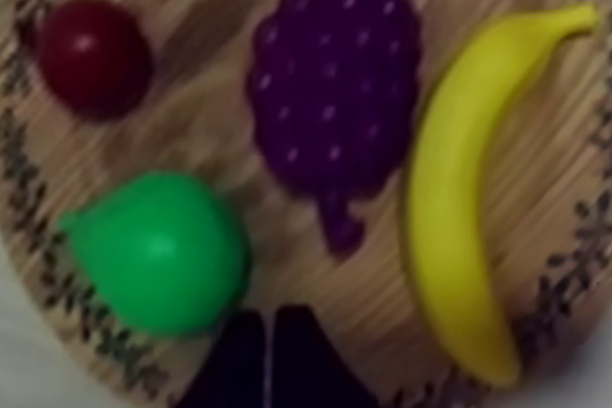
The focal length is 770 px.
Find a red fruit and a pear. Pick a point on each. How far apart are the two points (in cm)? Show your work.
Red fruit: at (93, 54), depth ≈ 32.3 cm
Pear: at (166, 251), depth ≈ 29.6 cm
Offset across the image ≈ 8.8 cm
Depth offset = 32.3 - 29.6 = 2.7 cm
Straight-line distance = √(offset across the image² + depth offset²) = √(8.8² + 2.7²) = 9.2 cm
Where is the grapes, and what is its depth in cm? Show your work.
Location: (337, 73)
Edge pixels: (252, 64), (418, 96)
Span in the image = √((418 - 252)² + (96 - 64)²) = 169 px
Physical span ≈ 6.6 cm
Distance from the camera = focal length × physical span / span in the image = 770 × 6.6 / 169 = 30.1 cm
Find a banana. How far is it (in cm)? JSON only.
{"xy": [467, 211], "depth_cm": 28.9}
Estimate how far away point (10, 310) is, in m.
0.386
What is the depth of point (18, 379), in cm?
38.4
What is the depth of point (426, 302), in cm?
28.7
